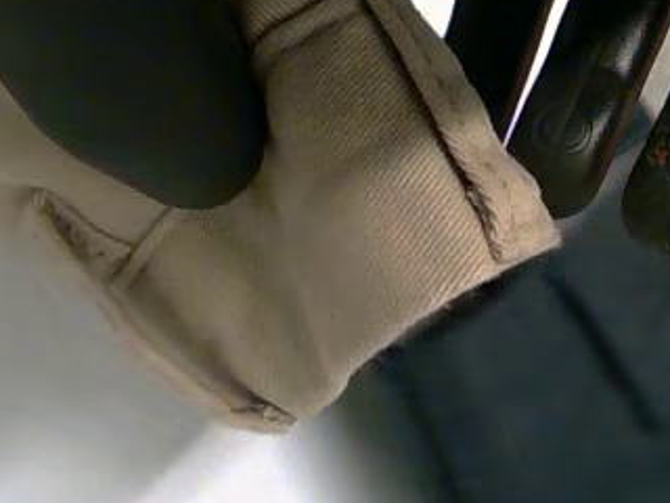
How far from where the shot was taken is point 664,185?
109 mm

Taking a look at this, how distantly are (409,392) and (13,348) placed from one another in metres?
0.089

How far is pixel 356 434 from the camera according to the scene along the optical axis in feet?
0.869

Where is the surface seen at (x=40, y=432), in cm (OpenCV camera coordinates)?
(-6.5, 4.0, 19.1)

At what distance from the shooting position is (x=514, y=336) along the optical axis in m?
0.191

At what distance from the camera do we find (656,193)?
0.360 feet

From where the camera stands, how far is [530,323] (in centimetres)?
19.3

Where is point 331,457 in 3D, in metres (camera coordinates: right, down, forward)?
(0.000, 0.062, 0.253)

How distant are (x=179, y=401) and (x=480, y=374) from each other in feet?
0.264

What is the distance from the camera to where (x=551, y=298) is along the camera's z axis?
0.198m

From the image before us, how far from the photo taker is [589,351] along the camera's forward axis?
201 millimetres

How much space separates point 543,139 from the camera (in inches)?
4.70

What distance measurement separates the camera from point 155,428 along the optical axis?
21.3 cm

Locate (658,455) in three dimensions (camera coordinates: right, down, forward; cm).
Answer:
(8.1, 5.1, 20.0)

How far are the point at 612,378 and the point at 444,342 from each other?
50mm
